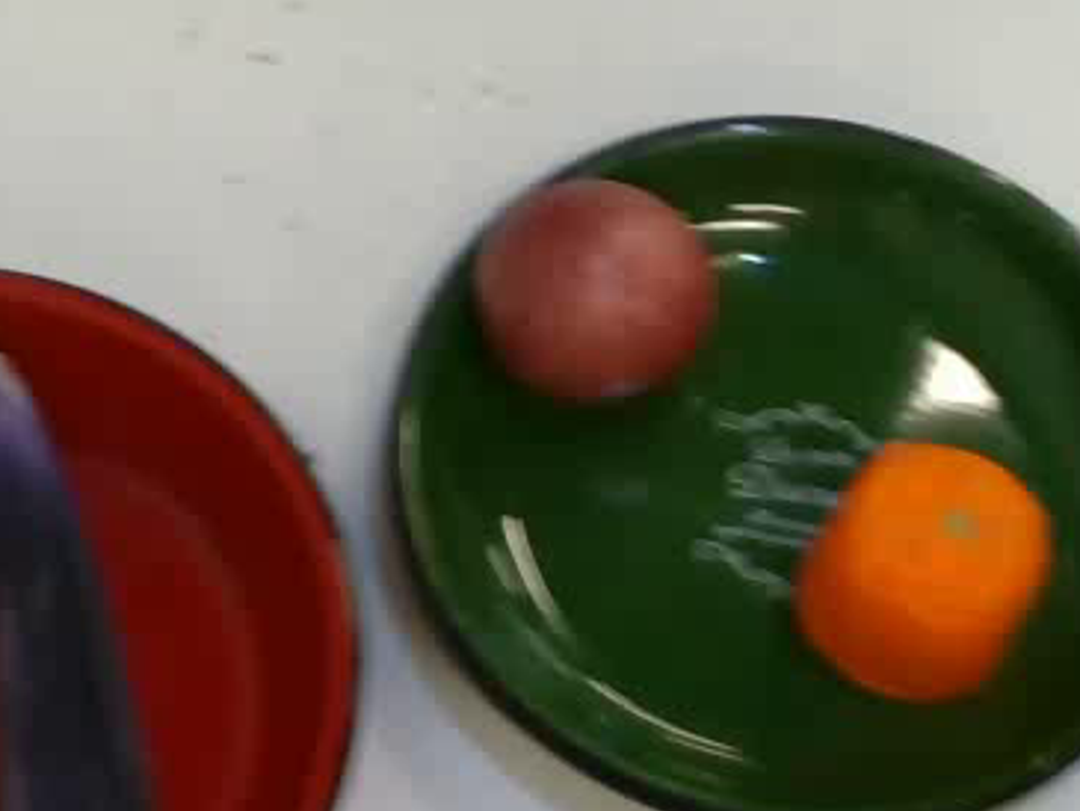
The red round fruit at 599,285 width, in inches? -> That'd be about 2.6in.
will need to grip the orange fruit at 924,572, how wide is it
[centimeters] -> Maybe 5.7cm.
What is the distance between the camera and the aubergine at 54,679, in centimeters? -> Its depth is about 44.7cm.
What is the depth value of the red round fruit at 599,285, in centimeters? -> 47.8cm or so.
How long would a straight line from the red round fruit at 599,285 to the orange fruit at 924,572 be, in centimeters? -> approx 11.5cm
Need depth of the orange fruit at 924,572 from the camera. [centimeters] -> It's about 45.1cm away.
